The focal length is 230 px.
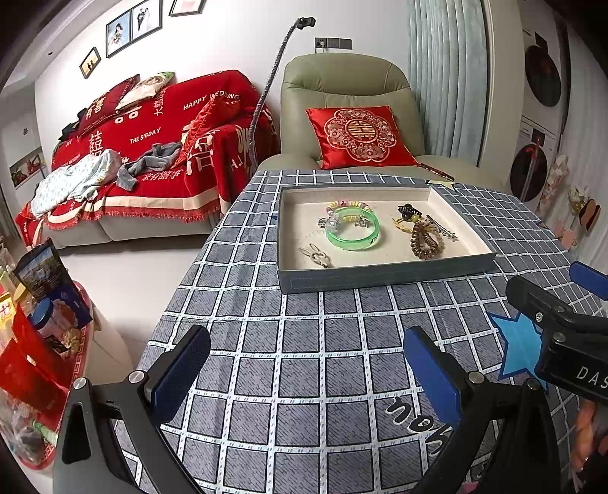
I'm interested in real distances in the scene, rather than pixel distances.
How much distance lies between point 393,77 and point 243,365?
4.749 ft

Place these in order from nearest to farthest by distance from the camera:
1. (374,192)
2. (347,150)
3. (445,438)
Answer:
(445,438) → (374,192) → (347,150)

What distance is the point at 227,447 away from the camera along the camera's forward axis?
0.439ft

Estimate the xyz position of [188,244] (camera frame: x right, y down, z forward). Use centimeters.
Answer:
(-68.4, -8.9, 123.7)

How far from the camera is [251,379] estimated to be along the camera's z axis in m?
0.182

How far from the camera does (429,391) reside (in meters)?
0.074

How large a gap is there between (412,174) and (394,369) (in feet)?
2.532

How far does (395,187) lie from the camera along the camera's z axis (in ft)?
1.305

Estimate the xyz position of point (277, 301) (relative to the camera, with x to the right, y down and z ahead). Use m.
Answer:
(-0.031, 0.045, 0.249)

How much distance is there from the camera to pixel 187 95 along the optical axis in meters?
1.125

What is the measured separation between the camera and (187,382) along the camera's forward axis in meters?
0.079

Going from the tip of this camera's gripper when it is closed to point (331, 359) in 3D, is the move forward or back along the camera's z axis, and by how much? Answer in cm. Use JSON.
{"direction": "forward", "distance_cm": 6.4}

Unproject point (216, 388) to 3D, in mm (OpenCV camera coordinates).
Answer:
(-80, 114, 175)

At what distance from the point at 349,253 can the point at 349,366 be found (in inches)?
5.96

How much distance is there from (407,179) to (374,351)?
0.455 m

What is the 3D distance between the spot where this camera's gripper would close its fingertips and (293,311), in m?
0.109

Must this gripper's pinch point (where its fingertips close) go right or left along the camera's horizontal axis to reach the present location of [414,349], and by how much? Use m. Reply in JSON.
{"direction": "right", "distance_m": 0.050}

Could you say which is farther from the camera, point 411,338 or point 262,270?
point 262,270

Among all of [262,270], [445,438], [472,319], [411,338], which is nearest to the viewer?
[411,338]

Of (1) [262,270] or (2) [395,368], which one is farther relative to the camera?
(1) [262,270]

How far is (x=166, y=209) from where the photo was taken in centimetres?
93.2

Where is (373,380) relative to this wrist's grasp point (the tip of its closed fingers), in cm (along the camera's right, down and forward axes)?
(5.7, 6.8, 4.5)

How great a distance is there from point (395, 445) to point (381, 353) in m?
0.087

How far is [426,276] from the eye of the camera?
254 mm

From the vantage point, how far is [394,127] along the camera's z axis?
2.989 ft

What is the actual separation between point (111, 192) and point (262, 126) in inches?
37.87
